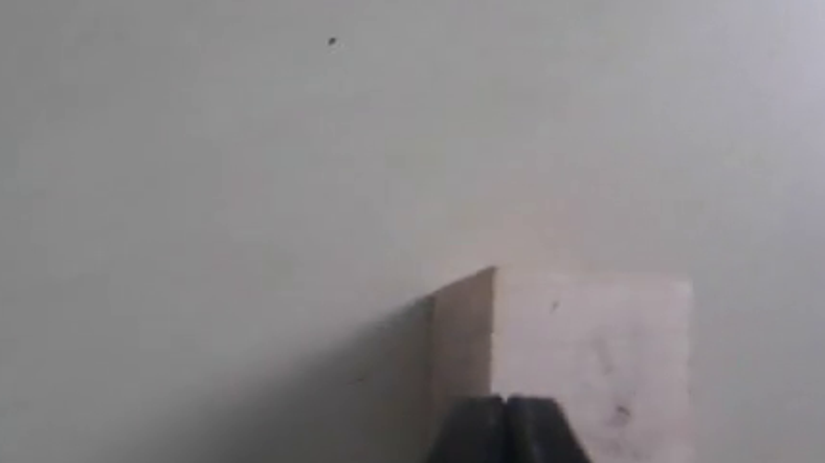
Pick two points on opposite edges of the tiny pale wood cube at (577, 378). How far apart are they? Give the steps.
True span ≈ 5.2 cm
Edge pixels: (432, 373), (687, 383)
Span in the image = √((687 − 432)² + (383 − 373)²) = 255 px
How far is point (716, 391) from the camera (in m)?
0.225
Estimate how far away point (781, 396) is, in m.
0.231
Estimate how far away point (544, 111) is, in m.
0.223
